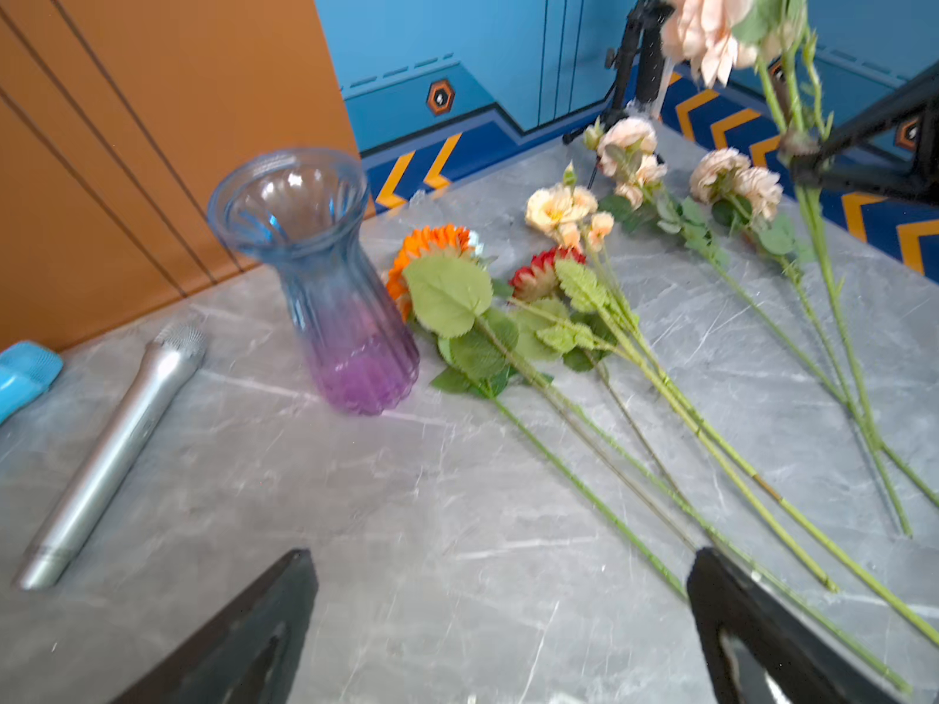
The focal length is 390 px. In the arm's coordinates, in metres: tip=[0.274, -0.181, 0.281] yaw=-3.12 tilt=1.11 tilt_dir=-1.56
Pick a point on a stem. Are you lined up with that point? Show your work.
Stem: at (577, 482)
Going straight down, the gripper lands at: (500, 631)
Error right in the picture: about 0.069 m
Error up in the picture: about 0.106 m
Picture right, in the arm's axes = (cos(yaw), sin(yaw)) = (cos(-3.12), sin(-3.12)) = (-1.000, -0.022)
Picture up, in the arm's axes = (-sin(yaw), cos(yaw)) = (0.022, -1.000)
Move = error right * picture right + error up * picture up = 0.069 * (-1.000, -0.022) + 0.106 * (0.022, -1.000) = (-0.067, -0.108) m
Goal = tip + move = (0.274, -0.181) + (-0.067, -0.108) = (0.207, -0.289) m
Length of the move = sqrt((-0.067)^2 + (-0.108)^2) = 0.127 m
Lined up (within 0.02 m)? 0.127 >= 0.02, so no
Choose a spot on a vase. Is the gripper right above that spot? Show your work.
Vase: at (288, 206)
Going straight down, the gripper lands at: (500, 631)
Error right in the picture: about -0.155 m
Error up in the picture: about 0.230 m
Picture right, in the arm's axes = (cos(yaw), sin(yaw)) = (cos(-3.12), sin(-3.12)) = (-1.000, -0.022)
Picture up, in the arm's axes = (-sin(yaw), cos(yaw)) = (0.022, -1.000)
Move = error right * picture right + error up * picture up = -0.155 * (-1.000, -0.022) + 0.230 * (0.022, -1.000) = (0.160, -0.227) m
Goal = tip + move = (0.274, -0.181) + (0.160, -0.227) = (0.434, -0.408) m
Length of the move = sqrt(0.160^2 + (-0.227)^2) = 0.278 m
Lined up (within 0.02 m)? 0.278 >= 0.02, so no
